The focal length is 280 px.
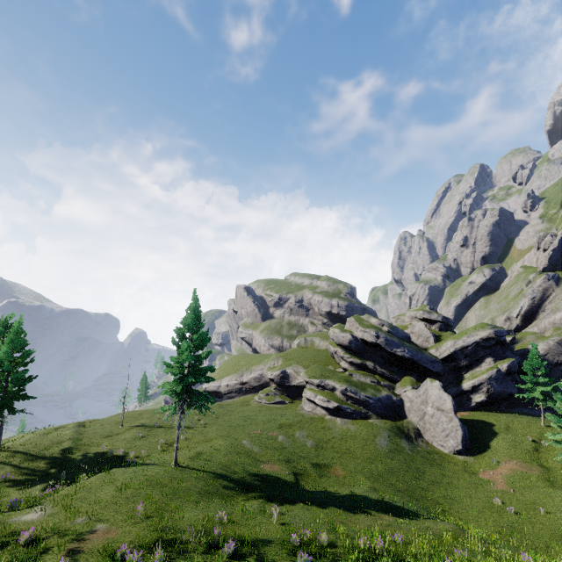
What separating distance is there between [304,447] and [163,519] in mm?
19986

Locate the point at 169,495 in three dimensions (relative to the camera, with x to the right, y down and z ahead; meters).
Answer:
(-7.62, 14.73, 19.28)

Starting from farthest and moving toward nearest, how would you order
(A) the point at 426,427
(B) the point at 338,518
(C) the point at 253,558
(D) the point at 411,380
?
(D) the point at 411,380, (A) the point at 426,427, (B) the point at 338,518, (C) the point at 253,558

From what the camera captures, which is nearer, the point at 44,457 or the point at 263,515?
the point at 263,515

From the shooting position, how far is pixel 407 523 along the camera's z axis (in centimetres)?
2028

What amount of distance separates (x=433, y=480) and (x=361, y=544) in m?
20.0

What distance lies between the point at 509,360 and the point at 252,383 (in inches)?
1688

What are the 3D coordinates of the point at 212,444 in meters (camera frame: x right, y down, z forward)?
(-7.65, 18.18, 31.19)

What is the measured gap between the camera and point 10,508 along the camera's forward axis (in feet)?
55.2

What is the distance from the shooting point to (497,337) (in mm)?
44312

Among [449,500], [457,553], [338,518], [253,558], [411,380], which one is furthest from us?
[411,380]

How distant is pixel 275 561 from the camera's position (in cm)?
1374

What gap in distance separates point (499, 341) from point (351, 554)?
43.0 metres

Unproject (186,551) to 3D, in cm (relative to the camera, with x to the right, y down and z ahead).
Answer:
(-470, 1349, 1399)

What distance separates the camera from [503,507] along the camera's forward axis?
26.1 metres

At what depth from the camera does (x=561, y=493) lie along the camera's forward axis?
26094 mm

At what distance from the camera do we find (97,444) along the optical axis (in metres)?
31.3

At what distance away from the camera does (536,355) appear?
125 feet

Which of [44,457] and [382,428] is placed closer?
[44,457]

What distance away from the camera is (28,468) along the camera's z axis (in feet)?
84.6

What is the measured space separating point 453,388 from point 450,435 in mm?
10854

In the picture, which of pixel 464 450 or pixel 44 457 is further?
pixel 464 450

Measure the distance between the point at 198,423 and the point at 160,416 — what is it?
23.5ft
